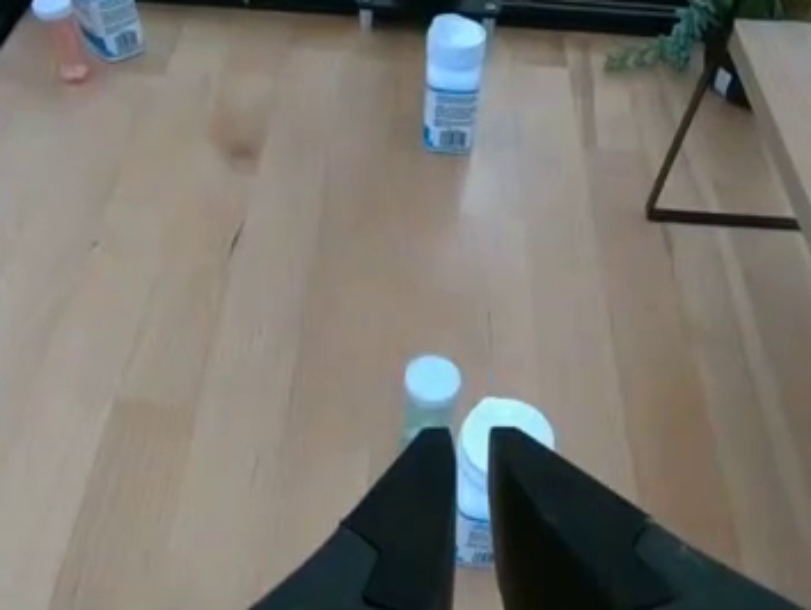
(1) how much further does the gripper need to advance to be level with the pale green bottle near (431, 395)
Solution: Estimated 22 cm.
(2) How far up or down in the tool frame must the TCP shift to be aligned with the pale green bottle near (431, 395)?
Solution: It's 9 cm down.
